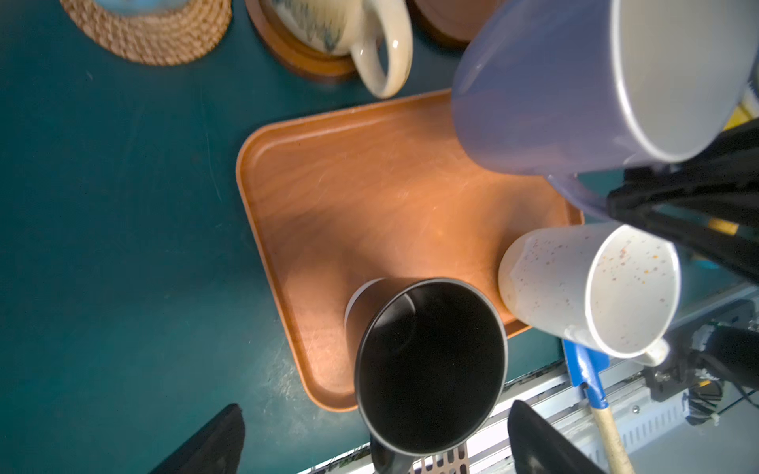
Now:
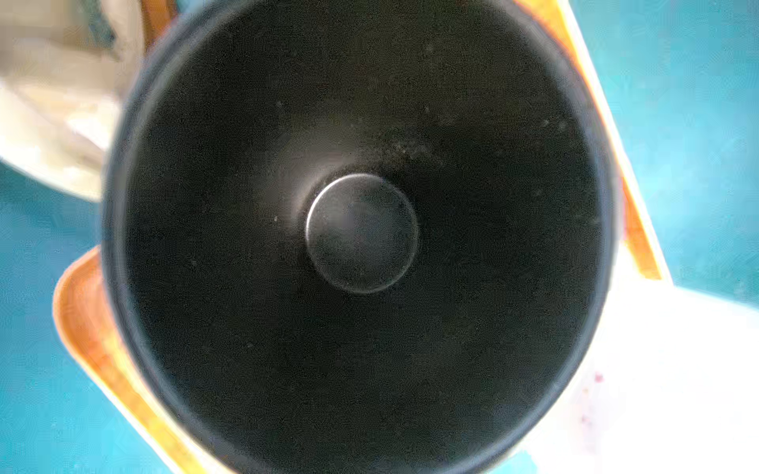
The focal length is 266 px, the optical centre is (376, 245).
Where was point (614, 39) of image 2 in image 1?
hidden
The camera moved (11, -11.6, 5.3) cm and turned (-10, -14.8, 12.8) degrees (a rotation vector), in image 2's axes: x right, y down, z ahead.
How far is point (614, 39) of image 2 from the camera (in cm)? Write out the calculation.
Match in image 1: hidden, so can't triangulate
Depth by eye: about 13.9 cm
